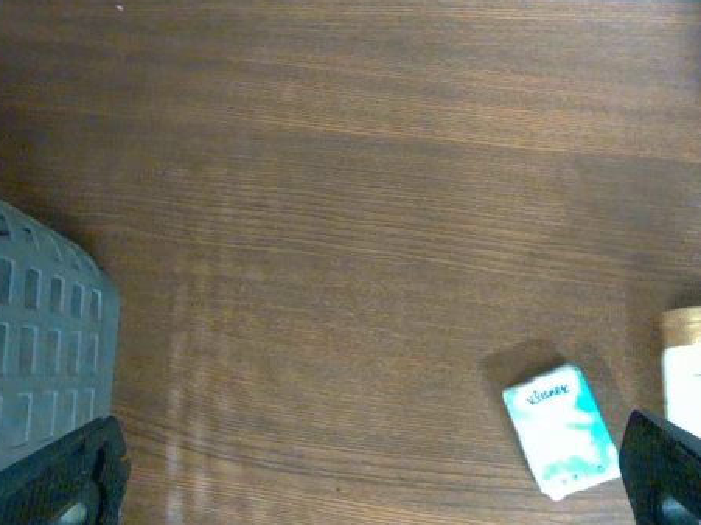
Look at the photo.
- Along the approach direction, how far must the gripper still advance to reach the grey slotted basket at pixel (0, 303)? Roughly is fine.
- 0.15 m
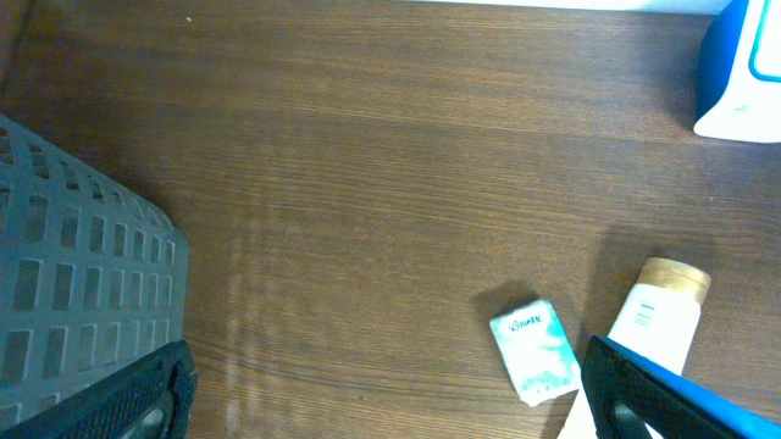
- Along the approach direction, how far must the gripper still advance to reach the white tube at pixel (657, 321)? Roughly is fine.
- 0.18 m
